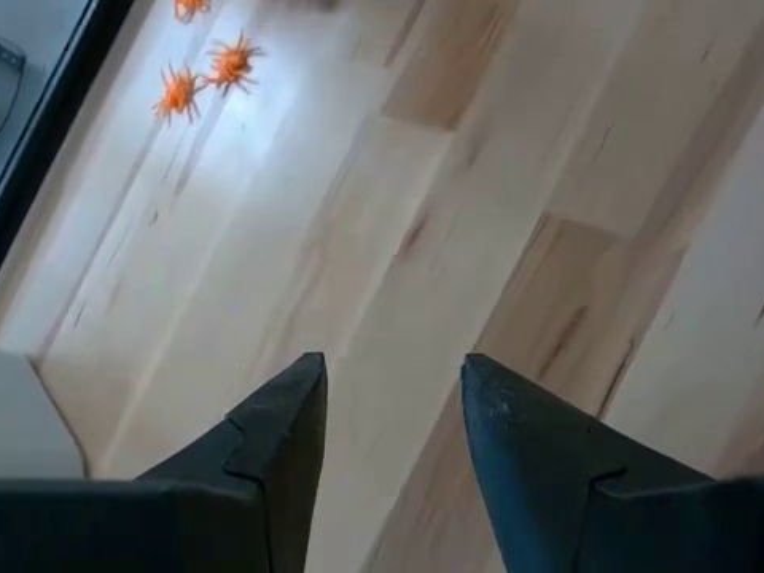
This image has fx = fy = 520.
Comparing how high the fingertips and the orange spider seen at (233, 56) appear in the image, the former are lower.
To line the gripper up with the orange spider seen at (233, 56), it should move 7.5 cm left and 8.0 cm up.
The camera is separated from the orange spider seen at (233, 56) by 27.7 cm.
